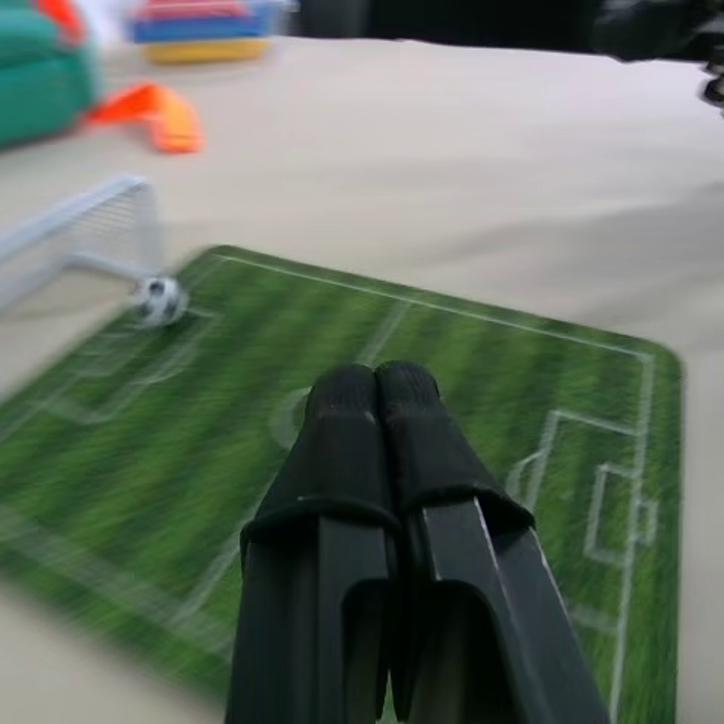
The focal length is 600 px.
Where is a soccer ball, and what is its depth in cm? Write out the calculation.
Location: (162, 302)
Endpoints: (133, 301), (187, 301)
Size in pixels = 187 - 133 = 54 px
Real size: about 2.5 cm
Distance = focal length * real size / size in pixels = 600 * 2.5 / 54 = 27.8 cm
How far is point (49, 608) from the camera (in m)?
0.17
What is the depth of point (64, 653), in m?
0.15
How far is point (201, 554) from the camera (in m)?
0.18
